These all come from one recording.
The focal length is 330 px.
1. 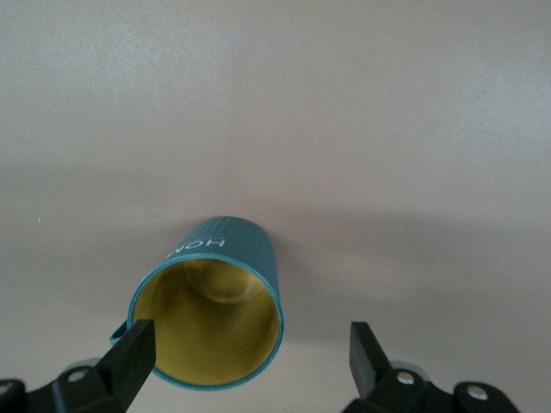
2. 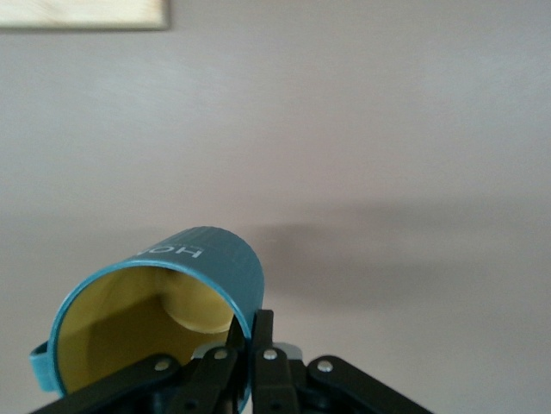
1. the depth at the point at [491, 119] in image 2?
32.0 centimetres.
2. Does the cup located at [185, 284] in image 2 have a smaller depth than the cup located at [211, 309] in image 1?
Yes.
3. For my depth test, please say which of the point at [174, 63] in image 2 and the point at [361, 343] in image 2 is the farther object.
The point at [361, 343] in image 2.
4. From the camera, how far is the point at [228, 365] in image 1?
20.1 centimetres.
